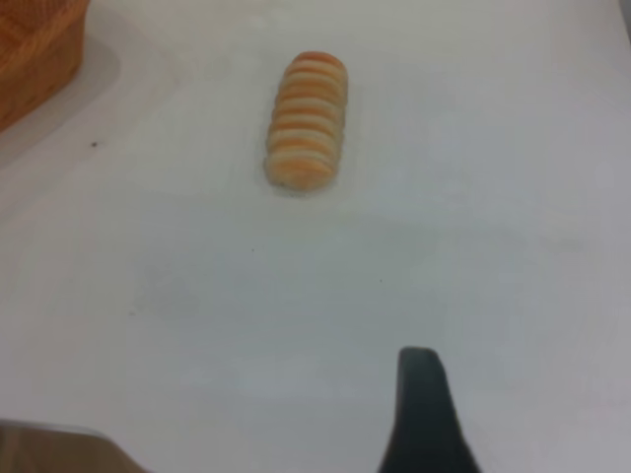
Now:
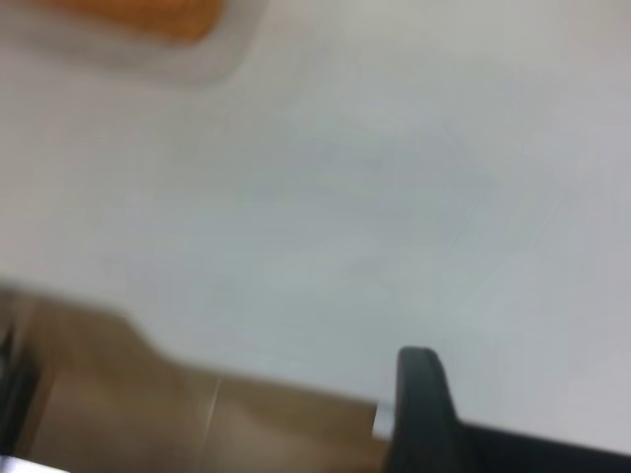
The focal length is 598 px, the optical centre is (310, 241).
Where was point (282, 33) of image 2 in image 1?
[232, 174]
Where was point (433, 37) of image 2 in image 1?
[363, 167]
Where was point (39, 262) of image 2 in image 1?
[13, 402]
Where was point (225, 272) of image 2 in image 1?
[194, 391]
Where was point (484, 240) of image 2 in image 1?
[434, 335]
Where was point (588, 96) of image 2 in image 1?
[502, 201]
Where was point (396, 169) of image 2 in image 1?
[346, 279]
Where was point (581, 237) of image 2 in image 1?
[519, 323]
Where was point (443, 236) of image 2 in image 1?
[395, 334]
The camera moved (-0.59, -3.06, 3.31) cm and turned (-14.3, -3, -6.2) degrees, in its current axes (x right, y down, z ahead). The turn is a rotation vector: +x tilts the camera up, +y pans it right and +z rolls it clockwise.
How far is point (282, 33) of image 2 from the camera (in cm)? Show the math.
Same point in image 1: (232, 174)
Lens distortion: small
With the camera's turn undone = (232, 174) rotated by (14.3, 3, 6.2) degrees = (276, 9)
Disparity in y = 9 − 33 = -24 px
Pixels from centre = 9 − 241 = -232 px
Depth = (focal length × move down − pixels from centre × move ahead) / disparity = (598 × (-3.06) − (-232) × 3.31) / (-24) = (-1829.88 − (-767.92)) / (-24) = -1061.96 / (-24) = 44.2 cm
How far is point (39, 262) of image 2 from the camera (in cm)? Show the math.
Same point in image 1: (13, 402)
Lens distortion: small
With the camera's turn undone = (13, 402) rotated by (14.3, 3, 6.2) degrees = (52, 218)
Disparity in y = 218 − 262 = -44 px
Pixels from centre = 218 − 241 = -23 px
Depth = (focal length × move down − pixels from centre × move ahead) / disparity = (598 × (-3.06) − (-23) × 3.31) / (-44) = (-1829.88 − (-76.13)) / (-44) = -1753.75 / (-44) = 39.9 cm
